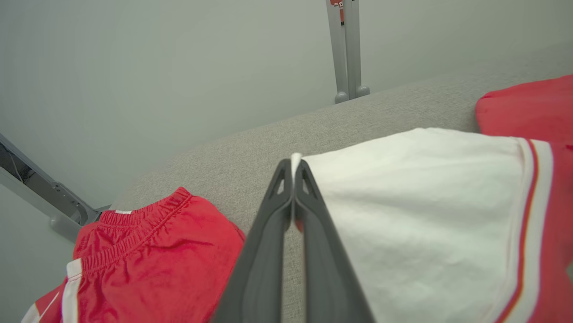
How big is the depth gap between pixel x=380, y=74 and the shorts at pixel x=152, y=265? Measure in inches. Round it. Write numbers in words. Eighteen inches
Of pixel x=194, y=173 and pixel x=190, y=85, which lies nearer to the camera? Pixel x=194, y=173
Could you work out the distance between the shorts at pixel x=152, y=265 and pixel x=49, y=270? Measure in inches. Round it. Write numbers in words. Twenty-three inches
